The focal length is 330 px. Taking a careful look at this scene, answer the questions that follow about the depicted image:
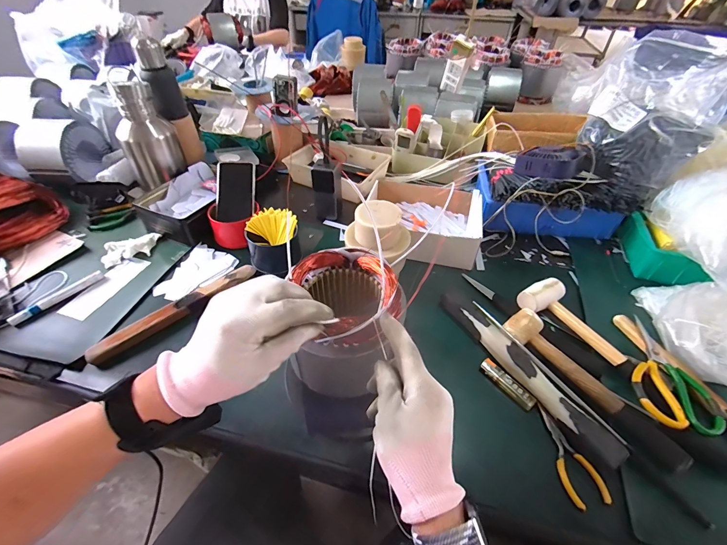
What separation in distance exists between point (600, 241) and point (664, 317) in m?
0.247

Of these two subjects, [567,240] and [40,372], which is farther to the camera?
[567,240]

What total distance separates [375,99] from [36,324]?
996 millimetres

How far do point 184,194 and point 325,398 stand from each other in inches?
23.93

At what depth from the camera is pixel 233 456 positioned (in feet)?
1.859

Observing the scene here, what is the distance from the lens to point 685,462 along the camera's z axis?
390 mm

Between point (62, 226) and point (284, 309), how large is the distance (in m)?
0.786

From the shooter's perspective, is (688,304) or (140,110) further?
(140,110)

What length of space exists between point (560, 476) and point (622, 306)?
356mm

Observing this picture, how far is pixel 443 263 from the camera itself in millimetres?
645

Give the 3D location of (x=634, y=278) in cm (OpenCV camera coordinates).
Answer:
(53.9, 1.1, 65.3)

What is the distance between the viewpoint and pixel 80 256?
0.685 metres

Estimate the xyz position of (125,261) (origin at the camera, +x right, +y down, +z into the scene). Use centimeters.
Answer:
(-47.0, -2.1, 66.5)

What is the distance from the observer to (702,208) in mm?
551

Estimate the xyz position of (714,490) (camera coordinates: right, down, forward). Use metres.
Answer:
(0.411, 0.255, 0.381)

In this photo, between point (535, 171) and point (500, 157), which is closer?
point (535, 171)

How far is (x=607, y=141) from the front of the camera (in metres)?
0.670

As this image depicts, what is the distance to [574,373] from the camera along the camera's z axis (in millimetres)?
476

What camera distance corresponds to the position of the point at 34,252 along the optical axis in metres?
0.689

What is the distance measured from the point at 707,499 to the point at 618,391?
0.442 ft

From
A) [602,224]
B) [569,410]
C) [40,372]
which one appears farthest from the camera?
[602,224]

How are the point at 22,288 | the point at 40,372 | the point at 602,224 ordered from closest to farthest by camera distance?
the point at 40,372, the point at 22,288, the point at 602,224

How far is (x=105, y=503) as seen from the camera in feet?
3.435
